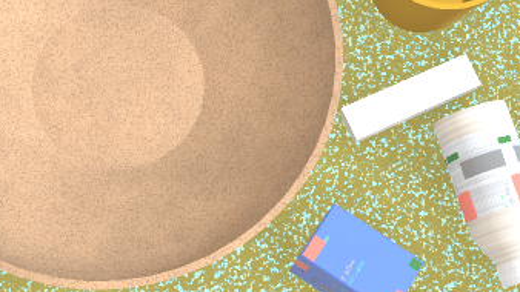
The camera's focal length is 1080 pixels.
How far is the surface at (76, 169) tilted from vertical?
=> around 61 degrees
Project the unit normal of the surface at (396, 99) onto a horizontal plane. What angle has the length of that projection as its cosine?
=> around 90 degrees
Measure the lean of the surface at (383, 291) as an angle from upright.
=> around 90 degrees
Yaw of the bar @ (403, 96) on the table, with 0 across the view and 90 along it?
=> around 25 degrees
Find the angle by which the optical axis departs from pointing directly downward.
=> around 12 degrees
